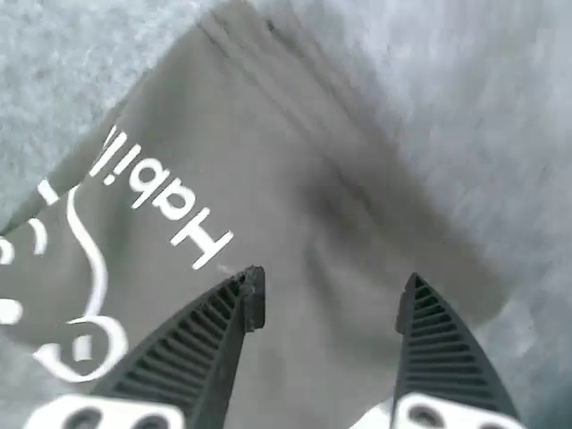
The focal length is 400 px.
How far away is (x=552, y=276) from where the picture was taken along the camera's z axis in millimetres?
181

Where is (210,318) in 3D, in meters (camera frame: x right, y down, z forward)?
(-0.022, 0.028, 0.107)

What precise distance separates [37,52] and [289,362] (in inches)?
7.01

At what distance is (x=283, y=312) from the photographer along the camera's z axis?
0.185m

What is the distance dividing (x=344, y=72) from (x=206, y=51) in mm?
61

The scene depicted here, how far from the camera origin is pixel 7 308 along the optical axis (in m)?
0.185

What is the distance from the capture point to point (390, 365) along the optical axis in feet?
0.612

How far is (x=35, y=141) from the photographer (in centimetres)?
18.0

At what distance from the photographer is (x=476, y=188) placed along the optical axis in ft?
0.586

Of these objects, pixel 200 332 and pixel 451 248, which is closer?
pixel 200 332

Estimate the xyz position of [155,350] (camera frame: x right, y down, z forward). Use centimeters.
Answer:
(-3.1, 3.0, 9.1)

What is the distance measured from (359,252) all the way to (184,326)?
0.099 metres

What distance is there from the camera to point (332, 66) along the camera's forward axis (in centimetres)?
17.6

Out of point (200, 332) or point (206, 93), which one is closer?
point (200, 332)

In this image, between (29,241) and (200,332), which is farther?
(29,241)

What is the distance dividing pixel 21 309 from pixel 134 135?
0.096 meters

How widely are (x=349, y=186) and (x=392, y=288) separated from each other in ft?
0.166

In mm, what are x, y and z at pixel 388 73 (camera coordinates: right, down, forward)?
(41, -61, 176)

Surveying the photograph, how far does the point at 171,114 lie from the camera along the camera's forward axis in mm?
178

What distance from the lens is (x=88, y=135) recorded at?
17.9cm
